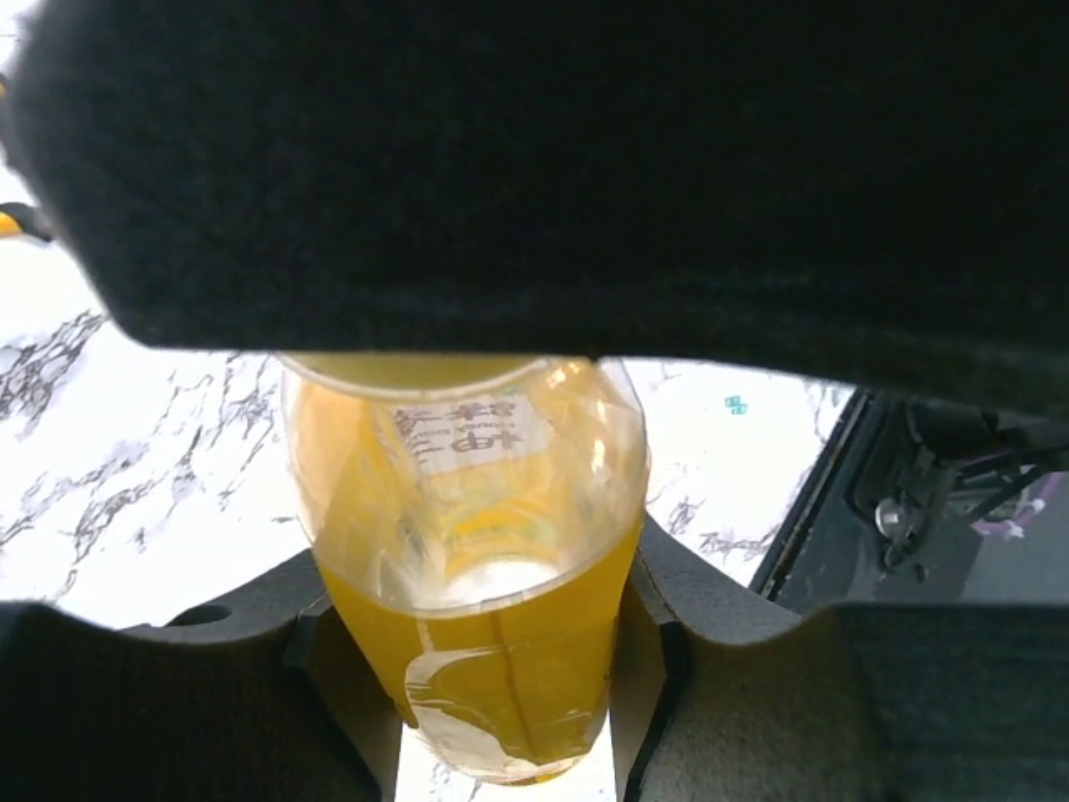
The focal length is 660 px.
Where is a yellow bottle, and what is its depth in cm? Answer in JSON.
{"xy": [473, 488], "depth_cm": 7.3}
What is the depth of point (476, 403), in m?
0.067
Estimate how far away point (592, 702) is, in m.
0.109
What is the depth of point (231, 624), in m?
0.073
